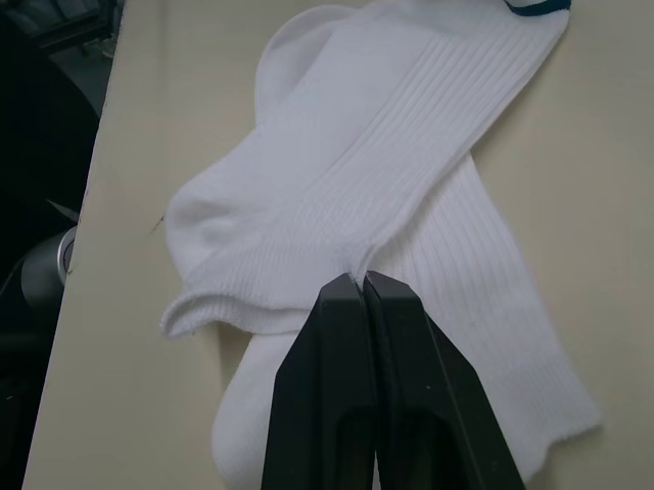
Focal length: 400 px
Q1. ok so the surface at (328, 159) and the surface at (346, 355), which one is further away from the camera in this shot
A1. surface at (328, 159)

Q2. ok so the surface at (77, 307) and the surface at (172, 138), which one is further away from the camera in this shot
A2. surface at (172, 138)

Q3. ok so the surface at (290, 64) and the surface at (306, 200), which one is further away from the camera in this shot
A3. surface at (290, 64)

